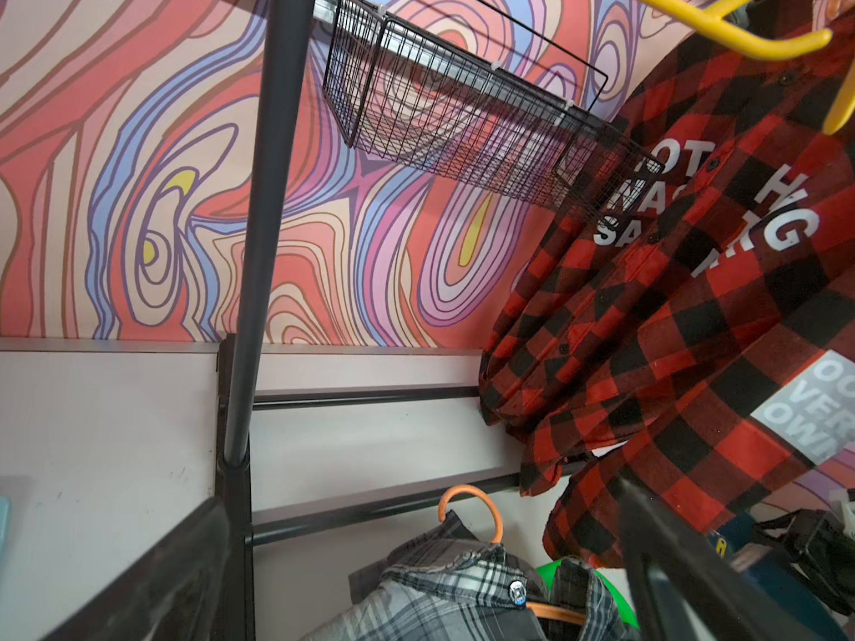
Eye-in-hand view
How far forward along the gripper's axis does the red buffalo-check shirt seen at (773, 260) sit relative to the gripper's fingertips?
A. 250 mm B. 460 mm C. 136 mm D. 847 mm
A. 250 mm
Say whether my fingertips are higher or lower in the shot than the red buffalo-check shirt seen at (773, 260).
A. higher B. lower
B. lower
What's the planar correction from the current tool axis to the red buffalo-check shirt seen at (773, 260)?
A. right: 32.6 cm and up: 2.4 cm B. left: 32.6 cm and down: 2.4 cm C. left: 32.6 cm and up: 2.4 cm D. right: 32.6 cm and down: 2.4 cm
D. right: 32.6 cm and down: 2.4 cm
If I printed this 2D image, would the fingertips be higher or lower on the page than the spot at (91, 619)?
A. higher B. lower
A. higher
